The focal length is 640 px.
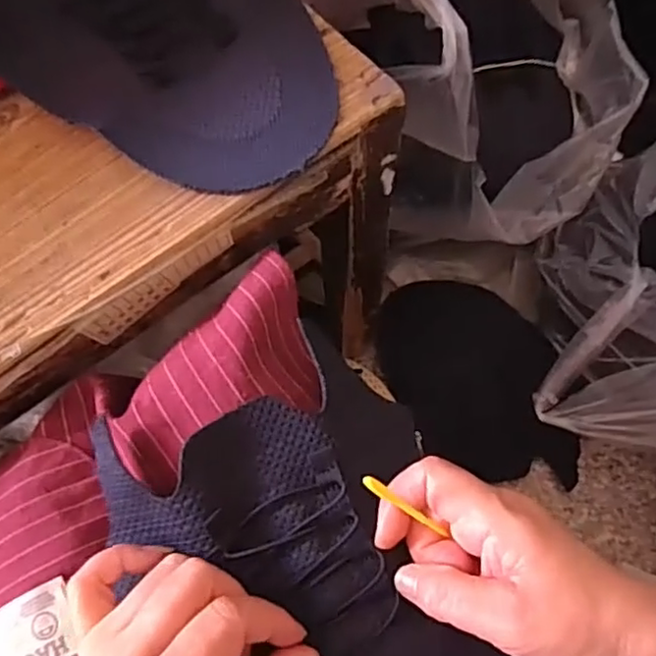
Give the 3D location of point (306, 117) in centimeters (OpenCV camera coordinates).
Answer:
(-1.3, -12.6, 39.7)

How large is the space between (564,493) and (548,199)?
35.7cm

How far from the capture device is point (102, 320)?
375mm

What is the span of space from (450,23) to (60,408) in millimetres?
351

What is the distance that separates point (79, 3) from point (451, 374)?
523mm

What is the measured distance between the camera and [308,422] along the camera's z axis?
0.326 metres

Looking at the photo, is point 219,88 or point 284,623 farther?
point 219,88

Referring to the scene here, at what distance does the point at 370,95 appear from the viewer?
0.406 metres

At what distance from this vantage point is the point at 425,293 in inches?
30.08

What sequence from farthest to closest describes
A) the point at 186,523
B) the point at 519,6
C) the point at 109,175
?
the point at 519,6 > the point at 109,175 > the point at 186,523

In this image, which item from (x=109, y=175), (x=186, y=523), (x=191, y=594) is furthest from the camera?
(x=109, y=175)

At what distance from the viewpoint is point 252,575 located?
11.83 inches

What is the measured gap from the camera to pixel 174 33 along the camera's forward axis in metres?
0.414

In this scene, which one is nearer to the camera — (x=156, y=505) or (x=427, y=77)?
(x=156, y=505)

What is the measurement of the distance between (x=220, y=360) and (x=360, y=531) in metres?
0.115

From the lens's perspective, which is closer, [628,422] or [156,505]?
[156,505]

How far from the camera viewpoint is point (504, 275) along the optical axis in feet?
2.700

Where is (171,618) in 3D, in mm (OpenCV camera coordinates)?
(-65, 122, 259)

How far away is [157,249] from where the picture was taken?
37.2 cm

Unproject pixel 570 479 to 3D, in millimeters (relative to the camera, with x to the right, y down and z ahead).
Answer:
(290, 183, 754)

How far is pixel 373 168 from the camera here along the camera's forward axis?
457 millimetres

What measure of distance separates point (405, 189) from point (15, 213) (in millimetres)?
367

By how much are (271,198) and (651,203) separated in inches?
14.01
